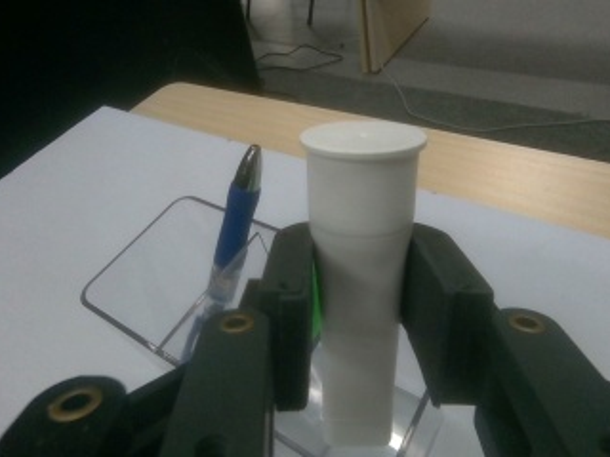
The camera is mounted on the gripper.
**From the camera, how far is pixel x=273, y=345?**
69 millimetres

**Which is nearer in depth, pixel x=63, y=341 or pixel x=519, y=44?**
pixel x=63, y=341

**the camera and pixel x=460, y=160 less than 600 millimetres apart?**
yes

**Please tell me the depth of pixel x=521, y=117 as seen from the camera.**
1391 millimetres

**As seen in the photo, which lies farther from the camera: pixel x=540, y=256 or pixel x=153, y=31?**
pixel x=153, y=31

